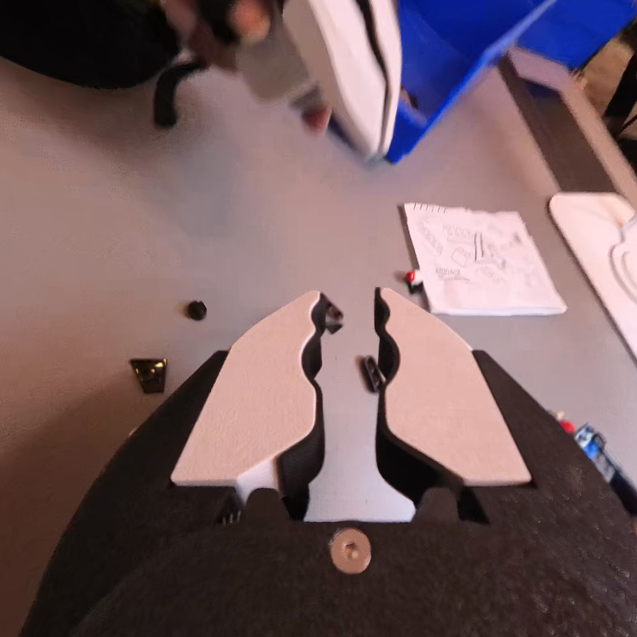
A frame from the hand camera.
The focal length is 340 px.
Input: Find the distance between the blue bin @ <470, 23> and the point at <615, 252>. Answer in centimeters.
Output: ~32.1 cm
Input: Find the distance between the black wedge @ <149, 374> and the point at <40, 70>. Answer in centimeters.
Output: ~20.1 cm
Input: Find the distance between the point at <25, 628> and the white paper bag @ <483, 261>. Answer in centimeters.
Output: ~28.8 cm
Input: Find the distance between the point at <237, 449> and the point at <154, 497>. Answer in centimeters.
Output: ~1.6 cm
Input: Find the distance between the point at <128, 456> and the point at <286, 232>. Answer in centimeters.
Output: ~17.7 cm
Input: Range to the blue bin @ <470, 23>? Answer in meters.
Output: Around 0.385 m.
